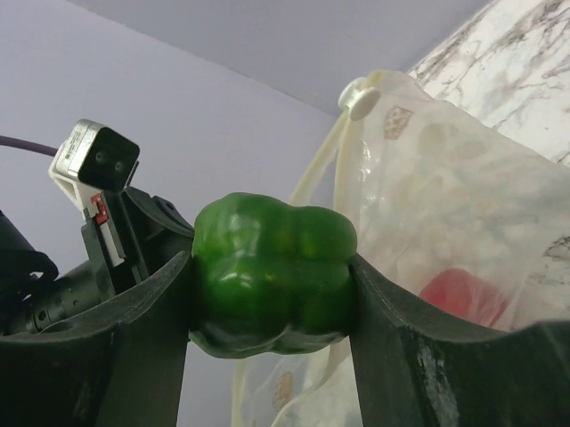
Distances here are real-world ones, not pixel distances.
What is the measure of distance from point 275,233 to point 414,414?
62 millimetres

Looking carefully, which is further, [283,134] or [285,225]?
[283,134]

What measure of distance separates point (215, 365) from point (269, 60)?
0.590 metres

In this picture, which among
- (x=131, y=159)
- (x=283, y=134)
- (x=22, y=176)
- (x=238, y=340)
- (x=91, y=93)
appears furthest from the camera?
(x=283, y=134)

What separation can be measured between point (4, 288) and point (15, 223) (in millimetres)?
426

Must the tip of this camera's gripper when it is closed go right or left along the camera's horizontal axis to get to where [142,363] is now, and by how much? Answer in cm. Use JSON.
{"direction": "left", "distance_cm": 3.1}

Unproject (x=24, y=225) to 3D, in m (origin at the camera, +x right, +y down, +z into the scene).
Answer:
(-0.421, 0.016, 0.553)

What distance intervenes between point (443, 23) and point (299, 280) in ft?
1.899

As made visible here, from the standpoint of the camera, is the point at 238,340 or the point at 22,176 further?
the point at 22,176

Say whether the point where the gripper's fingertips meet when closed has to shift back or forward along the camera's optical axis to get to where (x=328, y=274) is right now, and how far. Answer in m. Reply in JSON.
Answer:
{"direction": "back", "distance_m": 0.033}

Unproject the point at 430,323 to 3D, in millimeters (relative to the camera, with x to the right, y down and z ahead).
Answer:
(31, 23, 75)

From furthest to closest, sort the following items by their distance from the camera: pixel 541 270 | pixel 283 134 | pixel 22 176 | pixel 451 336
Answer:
pixel 283 134 → pixel 22 176 → pixel 541 270 → pixel 451 336

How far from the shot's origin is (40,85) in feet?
1.980

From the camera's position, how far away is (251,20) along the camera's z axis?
24.03 inches

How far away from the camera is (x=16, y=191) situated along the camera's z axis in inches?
21.97

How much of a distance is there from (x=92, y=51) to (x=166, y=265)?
69.0 centimetres

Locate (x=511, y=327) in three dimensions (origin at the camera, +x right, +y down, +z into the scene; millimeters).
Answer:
(198, 99, 305)

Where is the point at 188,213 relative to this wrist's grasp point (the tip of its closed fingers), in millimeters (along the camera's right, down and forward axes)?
(-179, -24, 504)

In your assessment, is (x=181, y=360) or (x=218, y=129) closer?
(x=181, y=360)

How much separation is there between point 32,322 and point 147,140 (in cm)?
49.4

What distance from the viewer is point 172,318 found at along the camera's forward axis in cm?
11.0

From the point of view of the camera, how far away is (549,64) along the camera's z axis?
1.178ft

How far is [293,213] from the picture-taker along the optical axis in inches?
4.70

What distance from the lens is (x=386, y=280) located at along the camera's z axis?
0.352ft

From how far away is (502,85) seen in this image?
1.340ft

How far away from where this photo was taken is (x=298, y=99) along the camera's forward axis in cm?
79.0

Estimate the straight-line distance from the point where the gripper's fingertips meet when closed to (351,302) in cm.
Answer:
4.3
